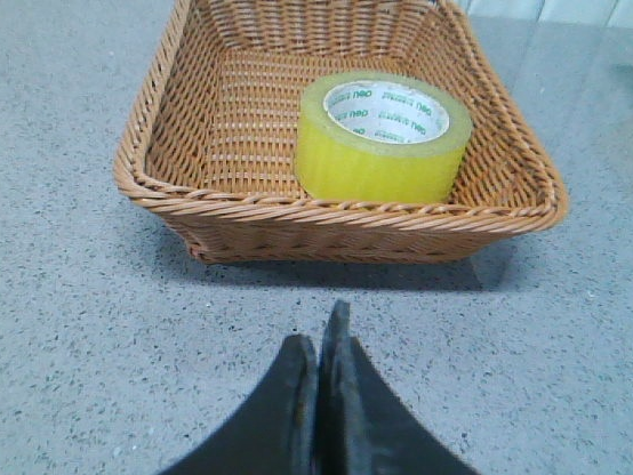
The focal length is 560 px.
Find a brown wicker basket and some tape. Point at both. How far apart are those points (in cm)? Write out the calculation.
Brown wicker basket: at (205, 159), depth ≈ 38.9 cm
Tape: at (395, 153), depth ≈ 31.5 cm
Difference across the image ≈ 12.4 cm
Depth difference = 38.9 - 31.5 = 7.4 cm
Distance = √(difference across the image² + depth difference²) = √(12.4² + 7.4²) = 14.4 cm
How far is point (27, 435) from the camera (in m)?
0.241
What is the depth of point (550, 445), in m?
0.263
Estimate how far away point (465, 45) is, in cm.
44.5
